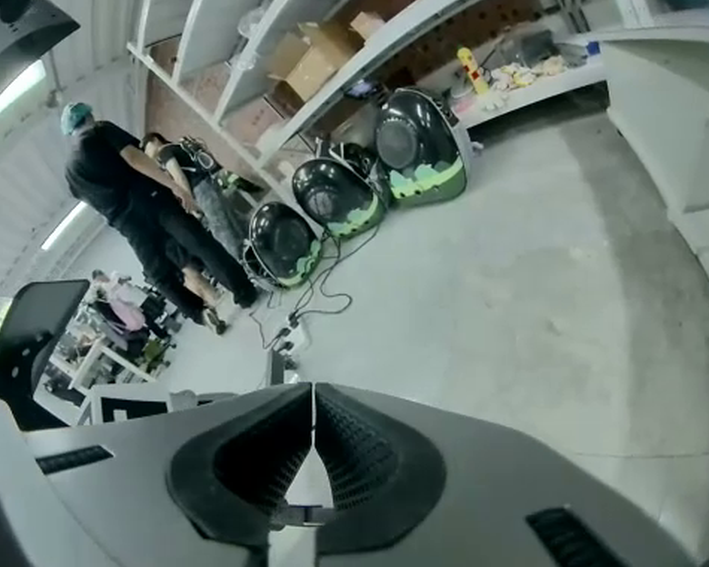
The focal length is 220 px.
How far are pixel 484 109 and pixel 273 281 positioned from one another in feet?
3.874

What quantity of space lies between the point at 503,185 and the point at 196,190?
6.468 feet

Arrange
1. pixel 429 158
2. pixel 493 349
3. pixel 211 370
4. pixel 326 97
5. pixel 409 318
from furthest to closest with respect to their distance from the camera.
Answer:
pixel 211 370 → pixel 326 97 → pixel 429 158 → pixel 409 318 → pixel 493 349

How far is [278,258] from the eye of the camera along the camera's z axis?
938mm

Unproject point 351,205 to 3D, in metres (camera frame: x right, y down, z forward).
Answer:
(-0.008, -0.318, 0.890)

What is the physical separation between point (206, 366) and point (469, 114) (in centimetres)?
188.9

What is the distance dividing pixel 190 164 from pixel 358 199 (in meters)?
1.515

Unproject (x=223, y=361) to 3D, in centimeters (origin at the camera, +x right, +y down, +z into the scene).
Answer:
(-71.5, 44.7, 109.2)

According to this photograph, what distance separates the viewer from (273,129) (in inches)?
45.01

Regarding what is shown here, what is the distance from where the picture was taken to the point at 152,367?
1841mm

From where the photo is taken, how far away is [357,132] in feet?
3.029

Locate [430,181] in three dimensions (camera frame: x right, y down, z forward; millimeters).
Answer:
(268, -345, 727)

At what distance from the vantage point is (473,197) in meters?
0.717

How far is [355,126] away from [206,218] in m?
1.408

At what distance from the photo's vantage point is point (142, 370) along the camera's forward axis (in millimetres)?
1733

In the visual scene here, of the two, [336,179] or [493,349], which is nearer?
[493,349]

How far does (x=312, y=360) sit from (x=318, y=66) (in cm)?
114.0

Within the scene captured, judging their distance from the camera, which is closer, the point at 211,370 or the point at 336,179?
the point at 336,179

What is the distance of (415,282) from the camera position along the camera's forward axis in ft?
2.153

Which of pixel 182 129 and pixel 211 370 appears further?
pixel 182 129

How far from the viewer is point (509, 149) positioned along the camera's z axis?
73.2cm

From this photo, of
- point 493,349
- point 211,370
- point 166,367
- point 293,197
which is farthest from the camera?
point 166,367

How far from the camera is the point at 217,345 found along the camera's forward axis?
4.279ft
